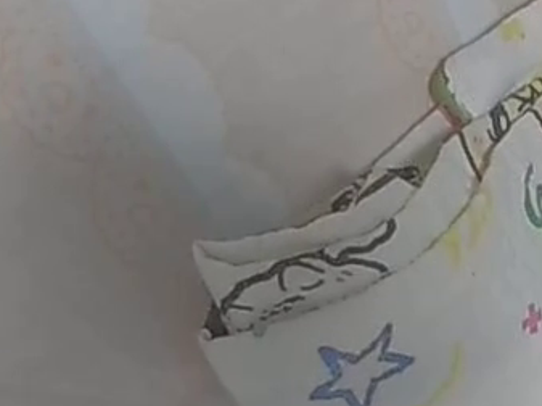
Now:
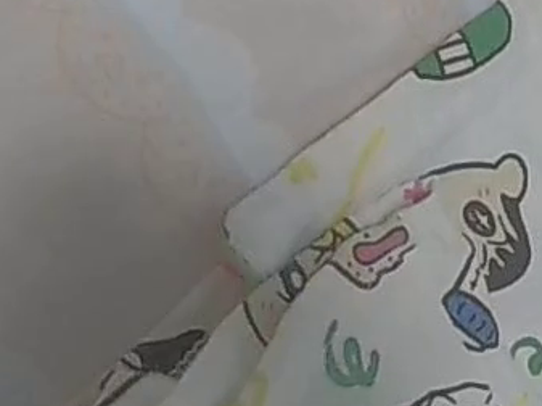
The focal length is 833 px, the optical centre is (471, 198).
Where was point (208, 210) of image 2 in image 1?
[428, 57]
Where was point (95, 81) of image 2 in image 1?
out of view
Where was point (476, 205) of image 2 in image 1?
out of view
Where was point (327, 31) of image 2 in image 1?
out of view
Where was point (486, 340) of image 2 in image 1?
out of view
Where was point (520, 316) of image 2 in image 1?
out of view
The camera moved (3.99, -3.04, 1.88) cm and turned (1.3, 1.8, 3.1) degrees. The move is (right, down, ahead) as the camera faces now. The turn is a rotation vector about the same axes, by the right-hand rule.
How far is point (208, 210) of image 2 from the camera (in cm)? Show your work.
Match in image 1: (428, 57)
Lens distortion: too large to triangulate
Estimated depth ≈ 17.8 cm
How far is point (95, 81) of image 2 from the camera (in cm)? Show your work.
Match in image 1: out of view, so can't triangulate
Estimated depth ≈ 16.0 cm
